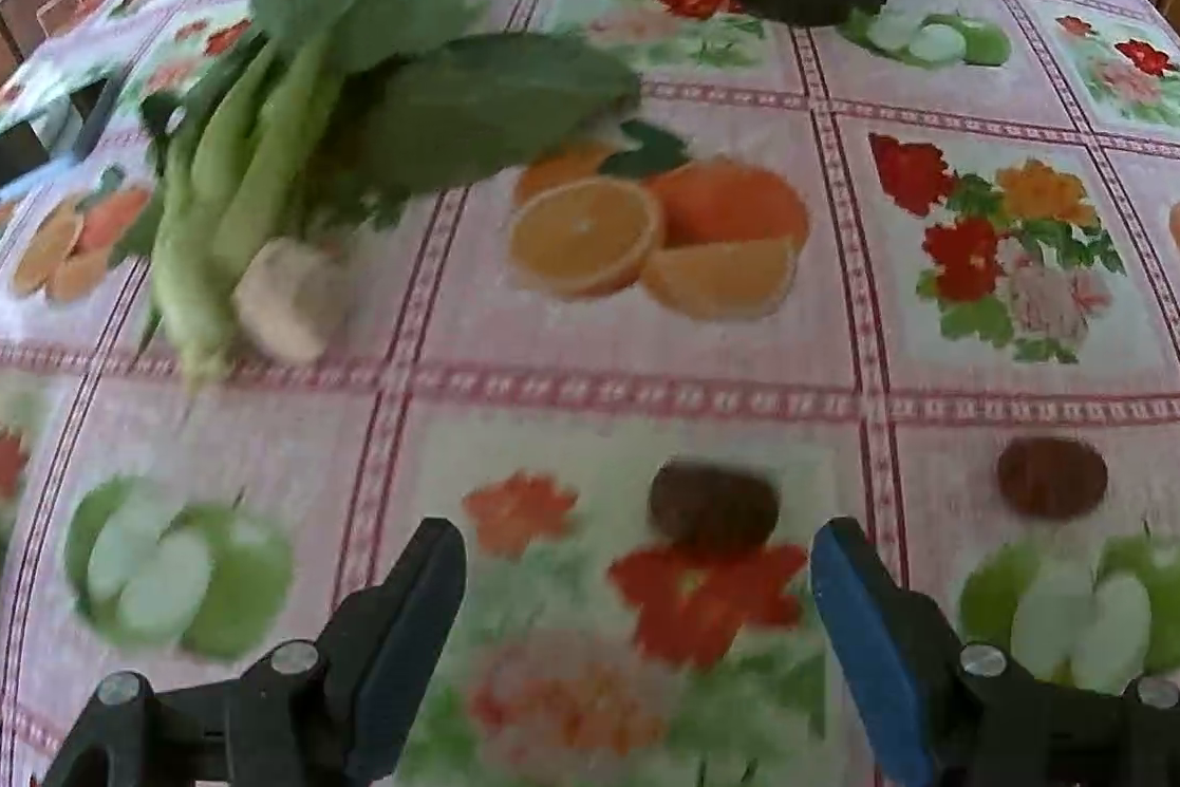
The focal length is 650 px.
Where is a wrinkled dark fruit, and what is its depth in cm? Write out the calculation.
Position in the image: (707, 506)
Endpoints: (648, 495), (777, 520)
Size in the image = √((777 − 648)² + (520 − 495)²) = 131 px
Real size ≈ 3.0 cm
Distance from the camera = focal length × real size / size in the image = 650 × 3.0 / 131 = 14.9 cm
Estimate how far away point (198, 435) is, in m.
0.150
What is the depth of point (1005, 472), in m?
0.136
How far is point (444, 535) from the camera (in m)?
0.105
